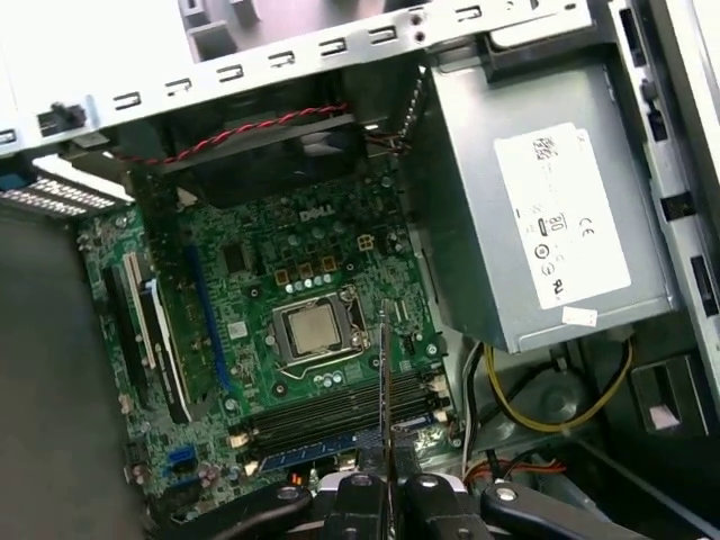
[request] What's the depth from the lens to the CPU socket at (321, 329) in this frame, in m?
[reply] 0.331 meters
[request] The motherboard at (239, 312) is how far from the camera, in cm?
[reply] 33.6 centimeters
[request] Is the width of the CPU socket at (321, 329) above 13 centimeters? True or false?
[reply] false
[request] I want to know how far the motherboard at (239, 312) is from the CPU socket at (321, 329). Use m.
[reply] 0.064 meters
